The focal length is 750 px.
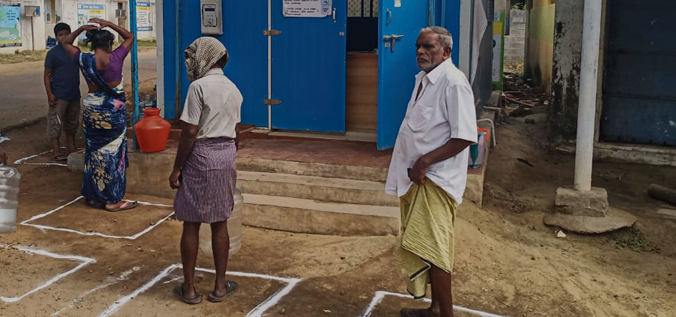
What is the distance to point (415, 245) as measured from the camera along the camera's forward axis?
13.7 feet

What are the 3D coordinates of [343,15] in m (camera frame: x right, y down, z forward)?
(0.05, -1.49, 7.85)

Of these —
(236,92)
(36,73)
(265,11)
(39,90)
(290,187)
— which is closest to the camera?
(236,92)

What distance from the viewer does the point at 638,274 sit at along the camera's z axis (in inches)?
229

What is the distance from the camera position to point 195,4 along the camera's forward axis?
8281 millimetres

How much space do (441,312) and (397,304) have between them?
65 cm

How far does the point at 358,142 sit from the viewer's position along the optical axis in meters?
7.87

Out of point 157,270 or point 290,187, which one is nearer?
point 157,270

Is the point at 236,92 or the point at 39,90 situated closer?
the point at 236,92

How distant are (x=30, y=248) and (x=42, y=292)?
3.31 feet

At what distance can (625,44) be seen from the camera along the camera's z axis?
9.33 m

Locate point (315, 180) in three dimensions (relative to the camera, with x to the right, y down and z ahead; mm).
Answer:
(-201, 195, 6738)

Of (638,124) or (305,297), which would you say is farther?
(638,124)

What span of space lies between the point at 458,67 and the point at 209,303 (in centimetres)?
440

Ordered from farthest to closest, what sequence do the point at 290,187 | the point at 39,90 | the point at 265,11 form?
1. the point at 39,90
2. the point at 265,11
3. the point at 290,187

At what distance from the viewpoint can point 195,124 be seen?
4.52m

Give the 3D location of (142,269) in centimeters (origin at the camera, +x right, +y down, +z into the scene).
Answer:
(-144, 81, 546)

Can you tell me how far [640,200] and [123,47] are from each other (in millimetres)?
5285

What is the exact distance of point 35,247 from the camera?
19.3ft

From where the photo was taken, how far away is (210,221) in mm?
4708

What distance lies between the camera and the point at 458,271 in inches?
216

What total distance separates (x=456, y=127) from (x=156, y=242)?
3108mm

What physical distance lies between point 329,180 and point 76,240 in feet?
7.28
